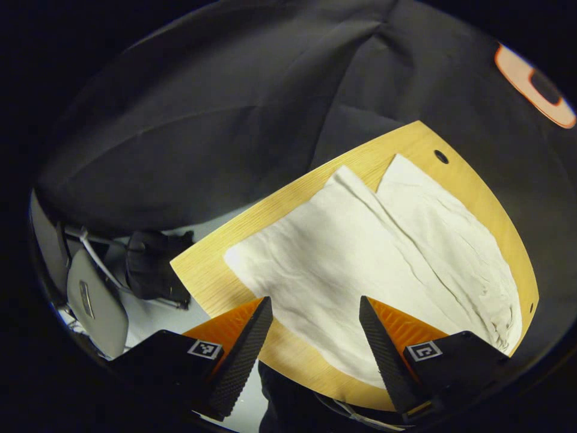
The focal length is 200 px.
depth of the point at column 270, row 253
(Unit: centimeters)
Around 23.0 cm.
Please determine whether the point at column 219, row 149 is closer to the camera than the point at column 451, row 214. Answer yes or no.
no
does the camera sit more than 30 cm from the point at column 162, row 193
Answer yes or no.
yes
The point at column 381, row 104 and the point at column 320, row 344: which is further from the camera?
The point at column 381, row 104 is further.
